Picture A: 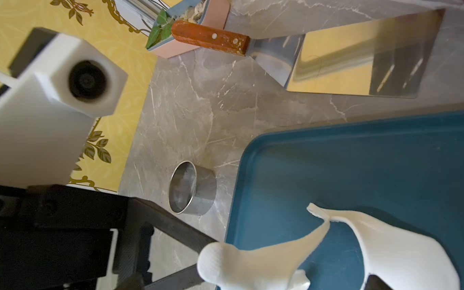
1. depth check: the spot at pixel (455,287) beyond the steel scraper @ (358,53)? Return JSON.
{"value": false}
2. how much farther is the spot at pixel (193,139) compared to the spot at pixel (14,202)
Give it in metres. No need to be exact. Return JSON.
{"value_m": 0.28}
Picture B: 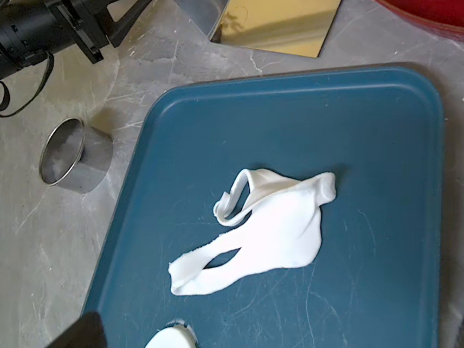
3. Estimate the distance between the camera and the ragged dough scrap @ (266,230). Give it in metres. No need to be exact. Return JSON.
{"value_m": 0.25}
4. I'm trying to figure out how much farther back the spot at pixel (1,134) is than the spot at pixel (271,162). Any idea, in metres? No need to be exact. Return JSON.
{"value_m": 0.31}
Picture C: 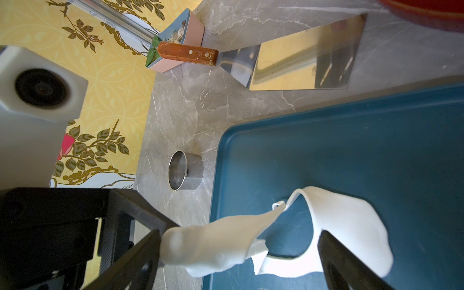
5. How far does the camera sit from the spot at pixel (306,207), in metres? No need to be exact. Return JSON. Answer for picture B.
{"value_m": 0.24}
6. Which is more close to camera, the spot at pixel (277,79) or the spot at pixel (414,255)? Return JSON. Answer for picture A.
{"value": "spot at pixel (414,255)"}
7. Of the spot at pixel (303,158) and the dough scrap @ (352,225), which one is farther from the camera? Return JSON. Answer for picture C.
{"value": "spot at pixel (303,158)"}
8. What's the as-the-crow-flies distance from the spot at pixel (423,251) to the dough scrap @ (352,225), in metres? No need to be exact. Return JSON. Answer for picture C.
{"value_m": 0.04}
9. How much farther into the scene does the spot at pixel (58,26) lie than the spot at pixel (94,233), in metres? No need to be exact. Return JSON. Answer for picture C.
{"value_m": 0.35}
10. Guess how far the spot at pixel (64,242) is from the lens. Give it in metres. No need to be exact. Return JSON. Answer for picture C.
{"value_m": 0.11}
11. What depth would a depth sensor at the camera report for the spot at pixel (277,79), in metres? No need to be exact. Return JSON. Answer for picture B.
{"value_m": 0.28}
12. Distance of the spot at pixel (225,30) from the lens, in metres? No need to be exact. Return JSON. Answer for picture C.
{"value_m": 0.34}
